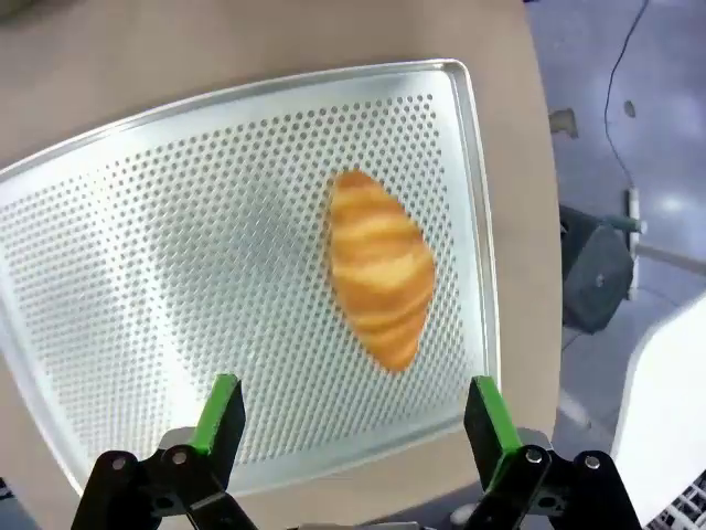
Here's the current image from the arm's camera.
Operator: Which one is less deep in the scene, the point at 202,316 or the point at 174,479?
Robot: point at 174,479
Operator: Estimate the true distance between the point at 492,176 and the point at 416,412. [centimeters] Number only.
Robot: 21.1
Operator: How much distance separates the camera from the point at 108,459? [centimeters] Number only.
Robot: 8.0
